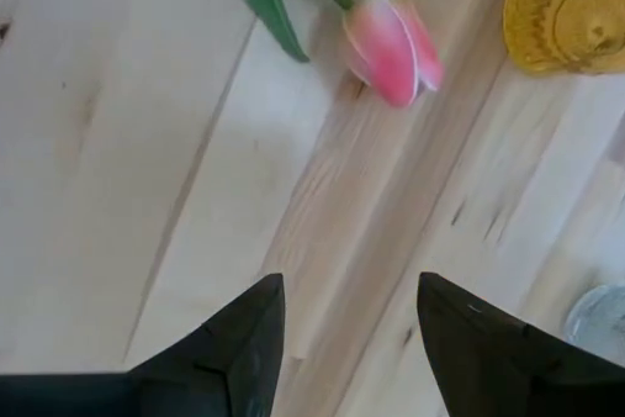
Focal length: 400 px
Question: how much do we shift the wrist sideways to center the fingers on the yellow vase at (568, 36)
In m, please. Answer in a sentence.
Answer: The TCP must translate sideways to align with the yellow vase at (568, 36), by 0.100 meters right.

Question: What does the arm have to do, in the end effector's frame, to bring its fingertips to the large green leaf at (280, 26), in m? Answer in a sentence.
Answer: Using the gripper's own axes, the move from the fingertips to the large green leaf at (280, 26) is 0.024 meters left, 0.075 meters up and 0.084 meters forward.

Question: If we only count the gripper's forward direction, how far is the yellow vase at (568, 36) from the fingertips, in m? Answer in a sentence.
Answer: The along-axis distance from the fingertips to the yellow vase at (568, 36) works out to 0.092 meters.

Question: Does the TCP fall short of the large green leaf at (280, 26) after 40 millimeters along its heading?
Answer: Yes

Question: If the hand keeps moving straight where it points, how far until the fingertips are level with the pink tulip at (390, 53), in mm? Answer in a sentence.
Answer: In the pointing direction, the distance still to close between the jaws and the pink tulip at (390, 53) is 63 millimeters.

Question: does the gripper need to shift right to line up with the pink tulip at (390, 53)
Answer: Yes

